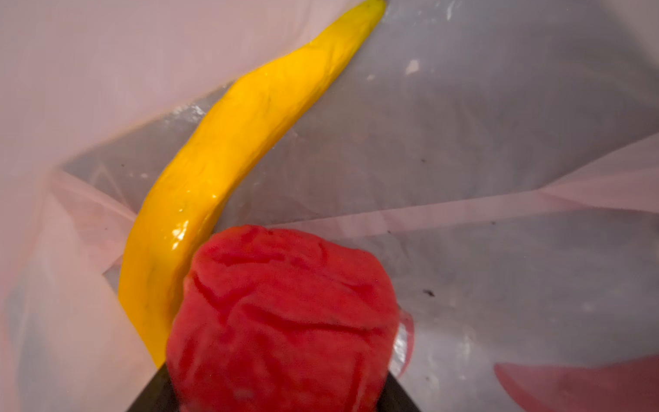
Would you say the surface at (x=483, y=369) sits under 8 centimeters away from the camera? Reply YES or NO. NO
Where along the depth axis is the surface at (x=579, y=30), counting from the camera, in cm? ~12.4 centimeters
Estimate the distance that separates the surface at (x=622, y=338) and the surface at (x=338, y=155). Use cm. ~12.7 centimeters
Give the 3D distance separating the surface at (x=579, y=30) and the surface at (x=417, y=104). Use cm. ~5.9 centimeters
Please give distance of the surface at (x=410, y=50) from the surface at (x=483, y=369). Use cm. ~12.8 centimeters
distance from camera to the surface at (x=622, y=338), in cm? ~13.5 centimeters
I'd like the distance from the camera to the surface at (x=607, y=238). Use cm. ~13.1 centimeters
At what distance from the camera does the surface at (x=417, y=104) appear, in cm? ~12.7 centimeters
